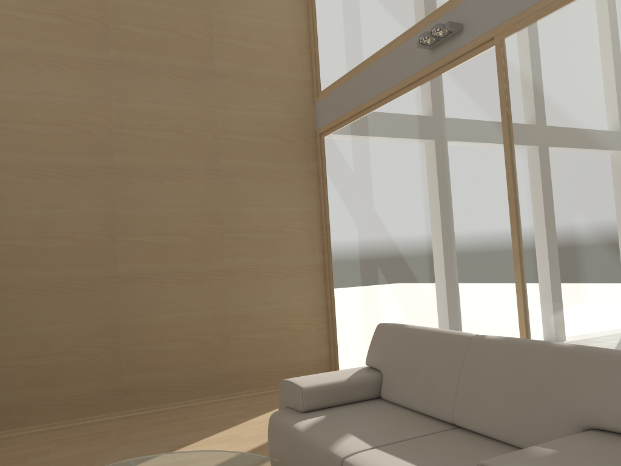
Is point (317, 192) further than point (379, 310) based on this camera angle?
Yes

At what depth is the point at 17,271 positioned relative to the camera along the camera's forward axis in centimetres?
453

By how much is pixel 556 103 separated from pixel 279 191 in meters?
3.08

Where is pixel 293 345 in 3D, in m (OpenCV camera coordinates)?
(-0.17, 1.16, 5.55)

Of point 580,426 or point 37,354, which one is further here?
point 37,354

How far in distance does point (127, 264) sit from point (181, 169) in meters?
1.04

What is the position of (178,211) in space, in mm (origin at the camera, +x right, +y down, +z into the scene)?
(-1264, -206, 5152)

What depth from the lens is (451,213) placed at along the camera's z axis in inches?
156

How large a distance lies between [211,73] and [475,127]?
2.86 m

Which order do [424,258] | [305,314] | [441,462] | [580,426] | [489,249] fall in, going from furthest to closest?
[305,314]
[424,258]
[489,249]
[441,462]
[580,426]

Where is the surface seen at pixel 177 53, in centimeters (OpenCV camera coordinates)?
(-130, -176, 528)

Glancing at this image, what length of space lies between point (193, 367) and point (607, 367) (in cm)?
389

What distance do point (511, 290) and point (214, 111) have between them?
3.36 metres

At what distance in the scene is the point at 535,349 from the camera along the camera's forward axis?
7.47 feet

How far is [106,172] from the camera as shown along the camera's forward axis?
4.90m

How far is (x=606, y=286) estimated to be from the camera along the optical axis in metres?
2.85

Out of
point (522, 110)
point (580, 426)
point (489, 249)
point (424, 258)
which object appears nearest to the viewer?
point (580, 426)

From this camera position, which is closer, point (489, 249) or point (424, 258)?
point (489, 249)

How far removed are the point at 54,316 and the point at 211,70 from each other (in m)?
2.76

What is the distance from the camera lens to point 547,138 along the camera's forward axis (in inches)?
124

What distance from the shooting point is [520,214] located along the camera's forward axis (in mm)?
3359

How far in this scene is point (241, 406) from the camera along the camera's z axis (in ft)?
16.1

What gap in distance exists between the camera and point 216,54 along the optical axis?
545 centimetres
